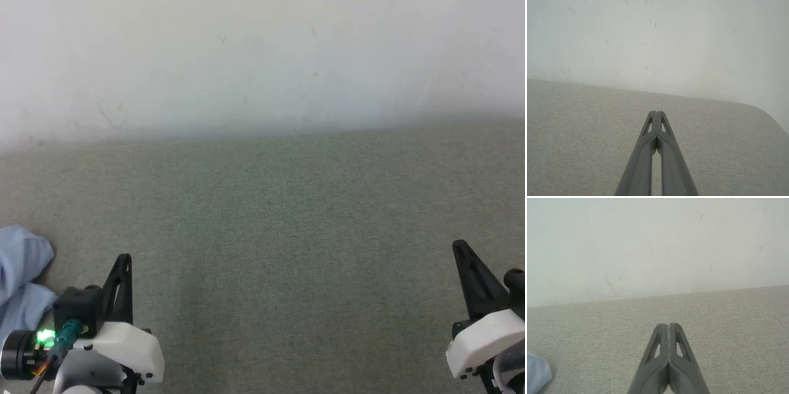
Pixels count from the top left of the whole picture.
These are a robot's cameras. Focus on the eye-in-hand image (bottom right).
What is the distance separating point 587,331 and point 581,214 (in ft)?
0.886

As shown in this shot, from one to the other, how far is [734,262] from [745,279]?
65mm

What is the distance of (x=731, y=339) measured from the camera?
11.64 inches

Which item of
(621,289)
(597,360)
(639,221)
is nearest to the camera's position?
(597,360)

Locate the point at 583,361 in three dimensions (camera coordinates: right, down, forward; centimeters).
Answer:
(-9.8, 8.8, 29.2)

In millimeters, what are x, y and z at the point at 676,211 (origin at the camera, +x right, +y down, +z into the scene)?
(40, -187, 476)

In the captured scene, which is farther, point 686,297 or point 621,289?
point 621,289

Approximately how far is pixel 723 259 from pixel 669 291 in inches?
6.58

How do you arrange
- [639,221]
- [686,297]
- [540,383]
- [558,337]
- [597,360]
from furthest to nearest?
[639,221] > [686,297] > [558,337] > [597,360] > [540,383]

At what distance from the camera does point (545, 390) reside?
25.9 centimetres

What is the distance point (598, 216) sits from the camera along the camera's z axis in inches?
18.94

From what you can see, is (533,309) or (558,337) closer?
(558,337)

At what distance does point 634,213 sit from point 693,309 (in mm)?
254

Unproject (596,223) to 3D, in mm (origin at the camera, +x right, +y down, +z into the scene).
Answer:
(-136, -161, 489)

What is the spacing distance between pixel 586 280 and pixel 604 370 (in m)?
0.343

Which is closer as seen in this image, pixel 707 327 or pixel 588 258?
pixel 707 327

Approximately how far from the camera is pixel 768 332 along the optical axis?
0.301 m

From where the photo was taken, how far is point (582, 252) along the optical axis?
52.7cm

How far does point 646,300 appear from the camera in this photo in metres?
0.430

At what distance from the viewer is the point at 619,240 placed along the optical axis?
512 mm

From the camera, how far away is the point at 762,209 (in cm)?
47.3

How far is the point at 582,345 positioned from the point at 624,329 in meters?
0.065

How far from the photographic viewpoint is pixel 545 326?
382 millimetres
